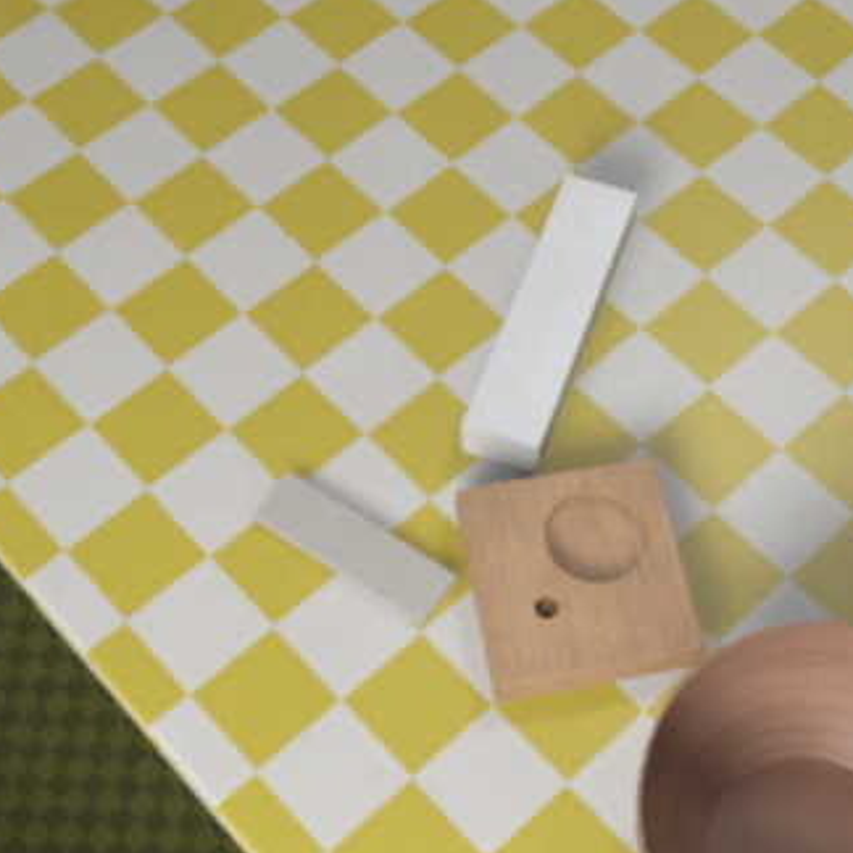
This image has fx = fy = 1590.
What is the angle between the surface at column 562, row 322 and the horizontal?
0 degrees
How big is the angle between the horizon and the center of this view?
61 degrees
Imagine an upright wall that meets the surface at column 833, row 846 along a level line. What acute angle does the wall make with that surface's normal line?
0 degrees
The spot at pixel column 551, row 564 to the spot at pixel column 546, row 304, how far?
11 cm
